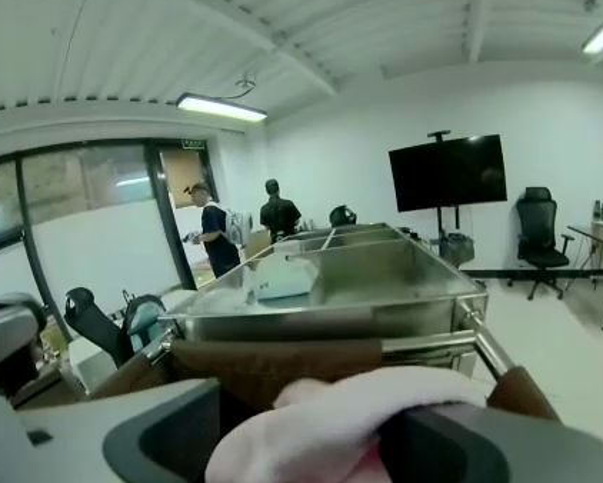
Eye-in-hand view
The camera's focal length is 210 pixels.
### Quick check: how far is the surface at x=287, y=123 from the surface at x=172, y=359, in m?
3.724

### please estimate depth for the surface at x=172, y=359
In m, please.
0.268

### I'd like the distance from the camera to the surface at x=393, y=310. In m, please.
0.216

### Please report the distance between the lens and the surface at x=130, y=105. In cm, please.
201.1

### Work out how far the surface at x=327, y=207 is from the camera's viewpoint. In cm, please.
335.2

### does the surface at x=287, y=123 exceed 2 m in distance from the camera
yep

